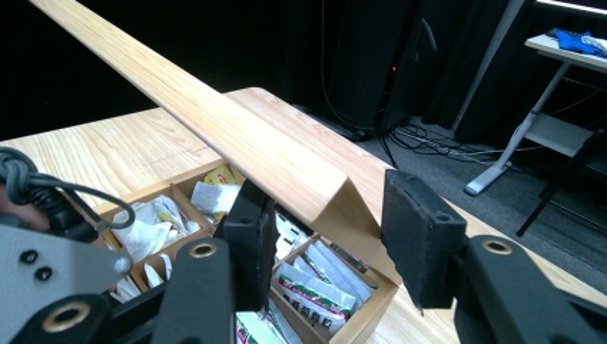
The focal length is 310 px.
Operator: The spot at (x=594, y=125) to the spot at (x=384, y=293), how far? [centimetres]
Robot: About 202.5 centimetres.
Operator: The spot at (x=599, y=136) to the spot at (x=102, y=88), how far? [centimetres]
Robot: About 167.6 centimetres.
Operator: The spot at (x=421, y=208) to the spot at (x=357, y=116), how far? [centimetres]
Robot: About 177.1 centimetres.
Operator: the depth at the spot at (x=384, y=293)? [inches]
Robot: About 9.6 inches.
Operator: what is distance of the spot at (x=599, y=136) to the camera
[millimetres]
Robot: About 1137 millimetres.
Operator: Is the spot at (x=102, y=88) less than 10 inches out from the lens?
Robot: No.
